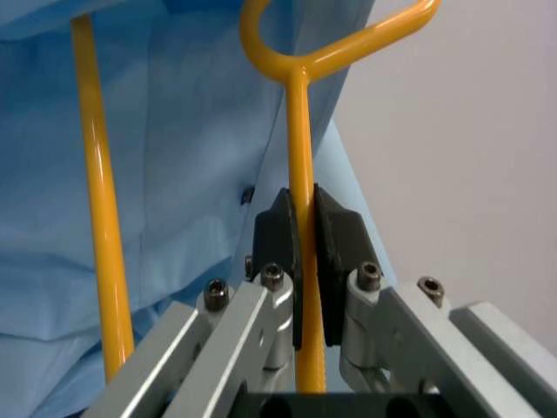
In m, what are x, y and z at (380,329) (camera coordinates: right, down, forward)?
(0.030, 0.025, 0.080)

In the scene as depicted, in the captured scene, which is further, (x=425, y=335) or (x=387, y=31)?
(x=387, y=31)

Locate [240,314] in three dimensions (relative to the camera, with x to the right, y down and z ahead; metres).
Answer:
(-0.009, 0.020, 0.072)

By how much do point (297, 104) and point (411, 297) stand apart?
3.52 inches

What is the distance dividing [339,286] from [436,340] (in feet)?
0.113

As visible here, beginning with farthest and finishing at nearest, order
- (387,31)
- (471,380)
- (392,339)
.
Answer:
(387,31) > (392,339) > (471,380)

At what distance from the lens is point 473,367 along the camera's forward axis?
0.056 metres

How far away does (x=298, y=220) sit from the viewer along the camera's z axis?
125 millimetres

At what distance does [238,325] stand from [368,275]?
4.2 cm

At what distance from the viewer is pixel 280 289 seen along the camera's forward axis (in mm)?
86

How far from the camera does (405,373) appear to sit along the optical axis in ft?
0.237

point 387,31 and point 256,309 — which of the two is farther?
point 387,31

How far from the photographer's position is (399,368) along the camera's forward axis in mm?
74

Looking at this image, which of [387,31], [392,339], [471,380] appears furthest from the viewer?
[387,31]

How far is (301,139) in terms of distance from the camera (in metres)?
0.134

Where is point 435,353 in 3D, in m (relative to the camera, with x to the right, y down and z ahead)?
(0.035, 0.023, 0.061)

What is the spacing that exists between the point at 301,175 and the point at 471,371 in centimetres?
8.7

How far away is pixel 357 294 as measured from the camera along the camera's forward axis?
85mm

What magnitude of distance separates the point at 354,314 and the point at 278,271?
0.084ft

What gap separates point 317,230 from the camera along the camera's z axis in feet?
0.390

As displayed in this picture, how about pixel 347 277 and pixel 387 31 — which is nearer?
pixel 347 277

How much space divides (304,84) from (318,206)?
0.166 feet

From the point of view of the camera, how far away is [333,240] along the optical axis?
0.103m
